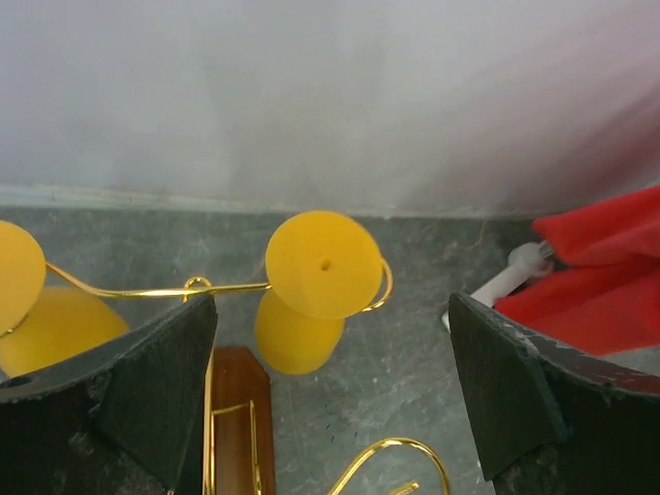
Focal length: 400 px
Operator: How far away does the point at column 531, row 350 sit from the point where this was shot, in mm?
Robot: approx. 89 millimetres
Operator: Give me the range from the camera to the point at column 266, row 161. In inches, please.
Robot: approx. 17.7 inches
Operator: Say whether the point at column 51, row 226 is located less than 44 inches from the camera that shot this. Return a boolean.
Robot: true
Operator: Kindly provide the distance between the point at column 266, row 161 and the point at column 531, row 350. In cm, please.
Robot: approx. 40.0 centimetres
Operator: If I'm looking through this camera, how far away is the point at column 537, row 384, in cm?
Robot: approx. 8.2 centimetres
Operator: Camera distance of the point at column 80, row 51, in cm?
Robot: approx. 31.3 centimetres
